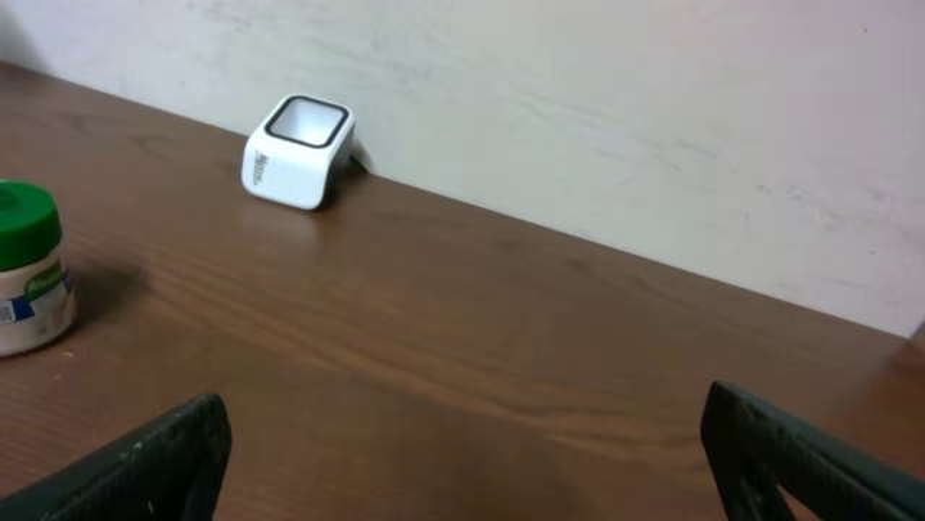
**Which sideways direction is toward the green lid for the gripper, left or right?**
left

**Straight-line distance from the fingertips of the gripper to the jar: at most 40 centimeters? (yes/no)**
yes

